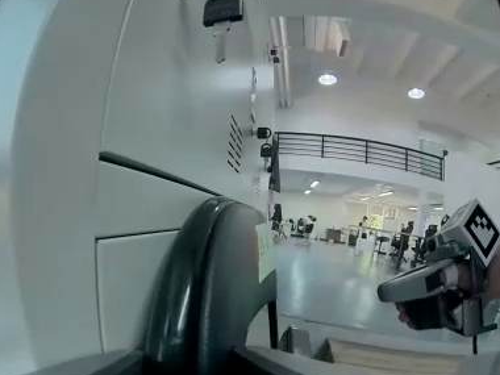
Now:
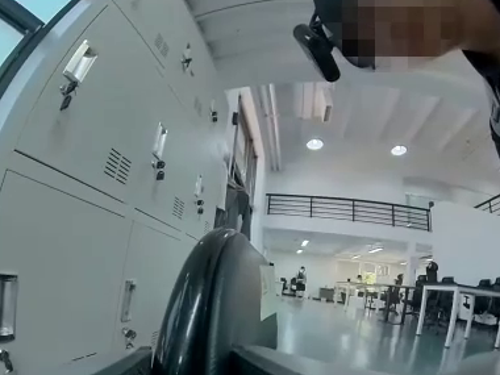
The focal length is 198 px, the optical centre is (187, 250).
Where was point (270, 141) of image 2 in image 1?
[279, 75]
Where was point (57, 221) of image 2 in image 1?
hidden
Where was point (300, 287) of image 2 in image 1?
[307, 228]
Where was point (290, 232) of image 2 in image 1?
[299, 172]
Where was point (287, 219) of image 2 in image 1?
[296, 159]
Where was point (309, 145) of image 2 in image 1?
[321, 80]
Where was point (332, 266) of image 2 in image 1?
[340, 207]
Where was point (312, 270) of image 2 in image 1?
[320, 211]
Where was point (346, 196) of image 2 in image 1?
[359, 136]
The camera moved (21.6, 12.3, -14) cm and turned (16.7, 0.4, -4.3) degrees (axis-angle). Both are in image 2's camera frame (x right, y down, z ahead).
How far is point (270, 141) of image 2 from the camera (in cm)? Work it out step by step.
In image 1: (279, 75)
Lens distortion: too large to triangulate
Estimated depth ≈ 556.5 cm
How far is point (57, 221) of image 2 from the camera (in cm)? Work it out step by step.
In image 1: hidden, so can't triangulate
Estimated depth ≈ 29.3 cm
